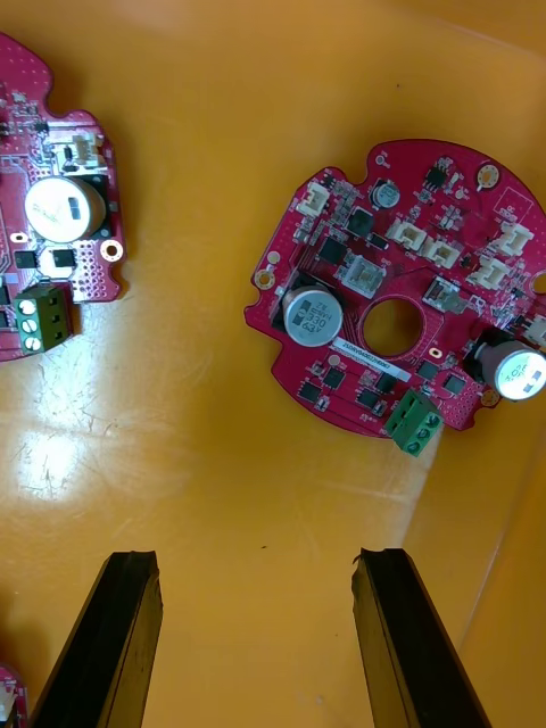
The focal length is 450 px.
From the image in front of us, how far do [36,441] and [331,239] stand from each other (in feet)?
0.37

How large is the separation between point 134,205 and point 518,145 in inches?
4.72

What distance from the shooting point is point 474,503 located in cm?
16.2

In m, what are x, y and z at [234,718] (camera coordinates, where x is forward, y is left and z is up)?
(0.171, 0.011, -0.142)

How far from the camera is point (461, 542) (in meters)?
0.17

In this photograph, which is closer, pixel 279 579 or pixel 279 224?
pixel 279 224

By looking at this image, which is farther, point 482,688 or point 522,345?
point 482,688

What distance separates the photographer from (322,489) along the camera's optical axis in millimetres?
156

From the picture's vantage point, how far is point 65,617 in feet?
0.52

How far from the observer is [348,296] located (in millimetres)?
134

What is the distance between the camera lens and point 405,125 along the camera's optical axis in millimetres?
134

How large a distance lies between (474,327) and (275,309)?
0.204ft

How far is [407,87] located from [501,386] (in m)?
0.09

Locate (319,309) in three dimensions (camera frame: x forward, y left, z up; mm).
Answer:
(119, -15, 11)

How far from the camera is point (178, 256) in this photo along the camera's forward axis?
0.14m

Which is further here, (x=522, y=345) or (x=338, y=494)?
(x=338, y=494)

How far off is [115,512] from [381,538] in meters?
0.10

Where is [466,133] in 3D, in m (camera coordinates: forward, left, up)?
(0.136, -0.063, 0.067)

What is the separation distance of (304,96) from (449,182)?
0.05 metres

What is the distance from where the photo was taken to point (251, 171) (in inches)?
5.23

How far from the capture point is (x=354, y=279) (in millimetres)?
132
